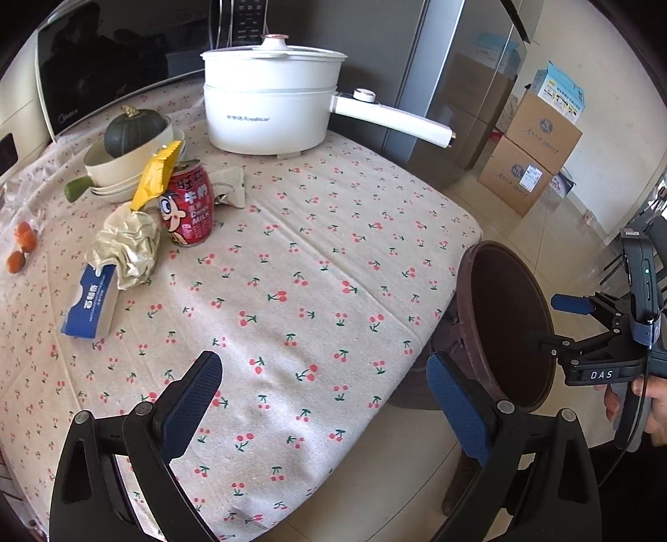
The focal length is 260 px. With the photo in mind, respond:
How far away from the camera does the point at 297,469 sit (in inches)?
6.05

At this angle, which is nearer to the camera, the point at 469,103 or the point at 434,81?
the point at 434,81

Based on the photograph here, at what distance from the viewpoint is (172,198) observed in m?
0.201

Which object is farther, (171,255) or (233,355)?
(171,255)

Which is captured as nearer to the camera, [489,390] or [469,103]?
[489,390]

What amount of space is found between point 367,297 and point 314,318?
55 mm

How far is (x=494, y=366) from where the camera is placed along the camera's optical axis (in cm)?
40.5

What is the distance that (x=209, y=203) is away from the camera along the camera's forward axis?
231 mm

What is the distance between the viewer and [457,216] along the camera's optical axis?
35.0 centimetres

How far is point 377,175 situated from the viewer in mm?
376

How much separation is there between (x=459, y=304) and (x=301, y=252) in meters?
0.180

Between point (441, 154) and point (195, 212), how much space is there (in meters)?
0.665

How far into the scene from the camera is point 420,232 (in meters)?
0.311

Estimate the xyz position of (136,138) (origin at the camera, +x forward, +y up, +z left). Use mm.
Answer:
(232, 192, 255)

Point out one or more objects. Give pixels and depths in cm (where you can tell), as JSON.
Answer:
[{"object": "red milk can", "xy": [187, 208], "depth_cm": 21.2}, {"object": "yellow wrapper", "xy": [156, 175], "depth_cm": 17.1}, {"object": "grey fridge", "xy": [438, 62]}, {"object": "blue box", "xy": [89, 302]}, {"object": "white electric pot", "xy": [271, 99], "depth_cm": 27.4}, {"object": "beige packet", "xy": [229, 185], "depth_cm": 28.9}]

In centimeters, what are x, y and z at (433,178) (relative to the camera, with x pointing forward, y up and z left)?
(70.6, 32.2, -33.8)

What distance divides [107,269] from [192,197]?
4.73 inches

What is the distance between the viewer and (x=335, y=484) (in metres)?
0.373
